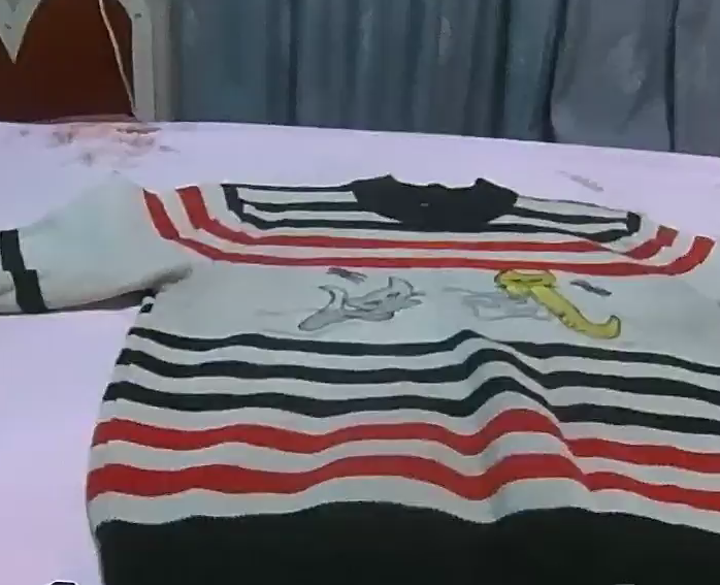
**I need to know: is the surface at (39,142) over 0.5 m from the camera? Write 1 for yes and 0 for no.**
1

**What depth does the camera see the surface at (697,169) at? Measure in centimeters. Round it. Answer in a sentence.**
Seen from the camera, the surface at (697,169) lies at a depth of 94 cm.

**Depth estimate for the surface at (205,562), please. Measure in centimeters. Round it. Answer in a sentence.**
The surface at (205,562) appears at a camera distance of 32 cm.

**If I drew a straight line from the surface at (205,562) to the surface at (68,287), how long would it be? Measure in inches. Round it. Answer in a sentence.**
The actual distance between the surface at (205,562) and the surface at (68,287) is close to 11 in.

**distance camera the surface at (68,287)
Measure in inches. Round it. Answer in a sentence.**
The distance between the lens and the surface at (68,287) is 21 in.

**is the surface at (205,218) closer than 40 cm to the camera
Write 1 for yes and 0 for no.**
0

